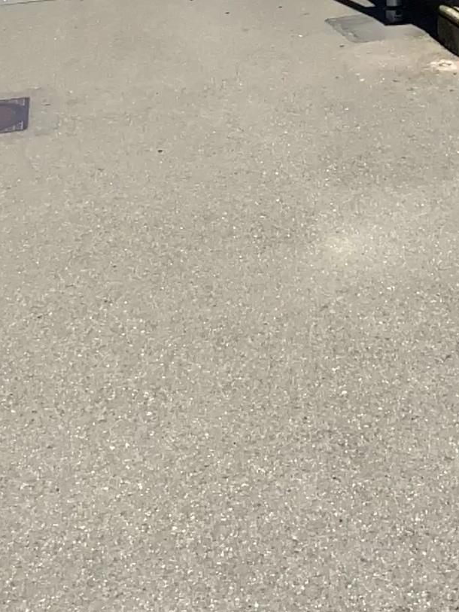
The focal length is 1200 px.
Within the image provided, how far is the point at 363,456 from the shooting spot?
2380 millimetres

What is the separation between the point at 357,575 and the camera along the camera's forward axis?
2.07 m

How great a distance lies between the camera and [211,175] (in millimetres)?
3952

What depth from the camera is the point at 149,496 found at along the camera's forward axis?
2.33m

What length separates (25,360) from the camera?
9.40 feet

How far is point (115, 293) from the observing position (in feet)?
10.4

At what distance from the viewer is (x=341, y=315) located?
2.92m

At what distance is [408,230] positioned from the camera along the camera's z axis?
3.37 m

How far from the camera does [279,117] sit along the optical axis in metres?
4.51
